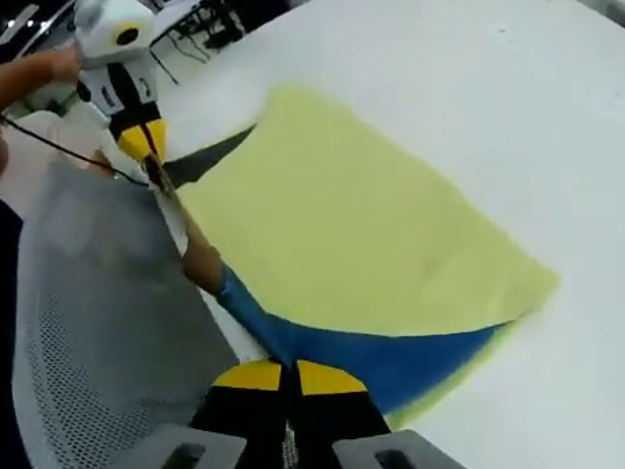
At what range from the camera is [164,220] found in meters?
0.335

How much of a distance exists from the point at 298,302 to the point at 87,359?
0.595ft

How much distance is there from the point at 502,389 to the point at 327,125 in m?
0.305

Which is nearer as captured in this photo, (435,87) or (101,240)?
(101,240)

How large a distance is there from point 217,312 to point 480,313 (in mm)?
218

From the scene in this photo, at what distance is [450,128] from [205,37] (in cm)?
374.7

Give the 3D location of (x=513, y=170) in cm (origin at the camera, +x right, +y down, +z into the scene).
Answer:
(18.9, -5.8, 21.5)

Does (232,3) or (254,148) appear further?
(232,3)

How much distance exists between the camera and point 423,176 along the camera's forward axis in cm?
24.3

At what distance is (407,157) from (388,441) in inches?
9.75

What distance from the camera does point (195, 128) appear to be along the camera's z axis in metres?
0.396

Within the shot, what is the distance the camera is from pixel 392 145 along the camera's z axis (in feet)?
0.881

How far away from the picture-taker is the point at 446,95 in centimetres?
27.8

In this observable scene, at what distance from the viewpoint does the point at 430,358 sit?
17.5cm

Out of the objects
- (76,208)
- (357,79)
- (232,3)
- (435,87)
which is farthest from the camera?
(232,3)

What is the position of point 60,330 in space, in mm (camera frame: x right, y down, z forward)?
(-199, 80, 154)

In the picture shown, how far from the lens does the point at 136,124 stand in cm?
21.8

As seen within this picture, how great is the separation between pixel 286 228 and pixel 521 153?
0.244 metres

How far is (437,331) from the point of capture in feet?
0.601

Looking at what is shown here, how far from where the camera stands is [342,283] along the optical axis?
0.221 metres

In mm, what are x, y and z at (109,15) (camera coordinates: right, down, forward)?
(-168, -189, 143)

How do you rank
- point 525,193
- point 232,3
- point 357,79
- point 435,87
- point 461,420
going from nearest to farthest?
point 461,420, point 525,193, point 435,87, point 357,79, point 232,3

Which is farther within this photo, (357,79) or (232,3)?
(232,3)
